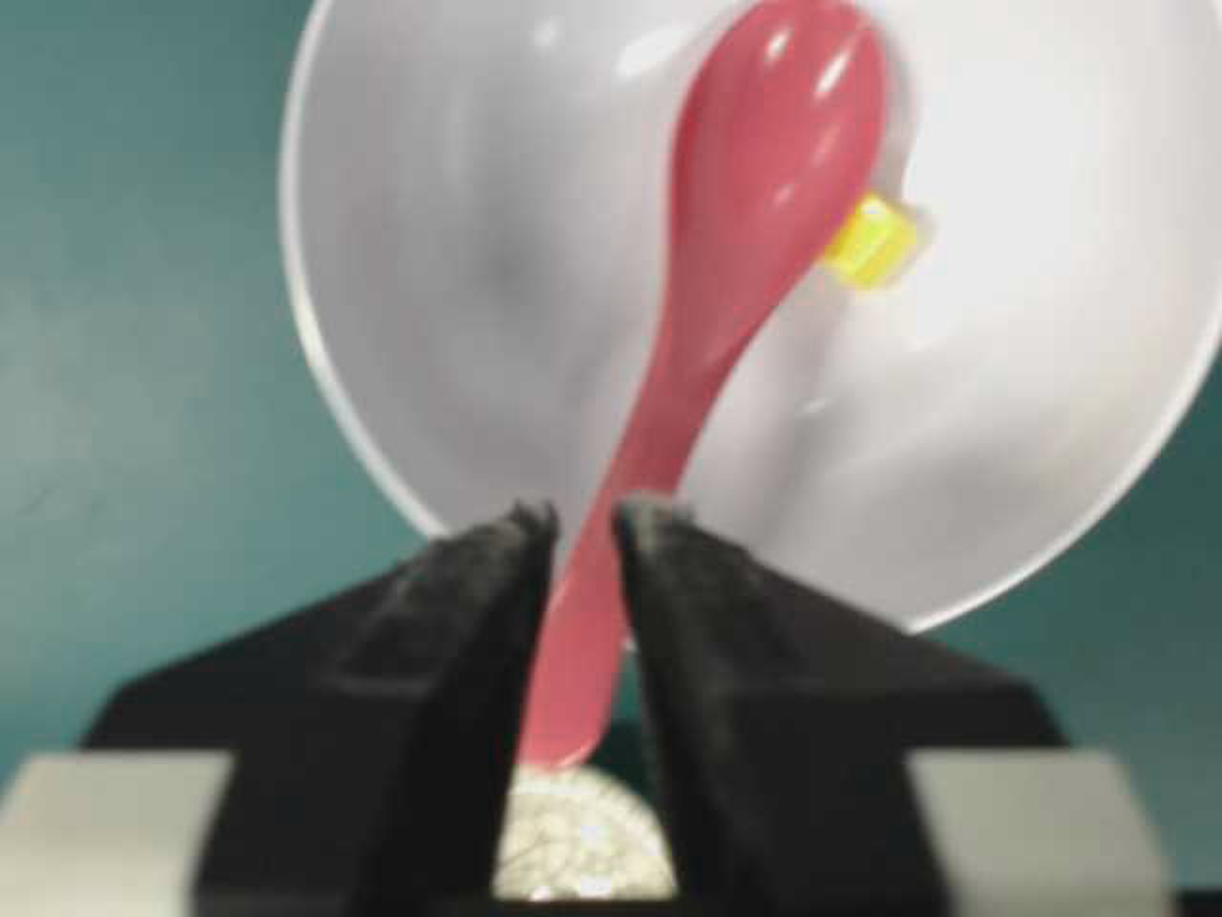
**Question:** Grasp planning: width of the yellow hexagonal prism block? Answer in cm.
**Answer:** 1.4 cm

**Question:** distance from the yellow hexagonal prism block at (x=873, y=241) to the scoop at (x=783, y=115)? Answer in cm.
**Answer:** 3.0 cm

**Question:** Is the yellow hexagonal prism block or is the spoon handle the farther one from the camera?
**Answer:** the yellow hexagonal prism block

